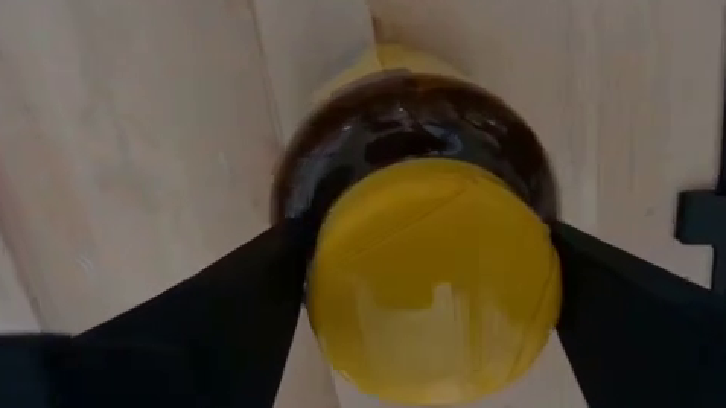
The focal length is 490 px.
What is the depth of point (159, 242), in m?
0.231
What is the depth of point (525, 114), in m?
0.222
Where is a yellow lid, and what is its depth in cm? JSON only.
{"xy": [434, 279], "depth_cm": 8.4}
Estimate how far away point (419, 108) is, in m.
0.109
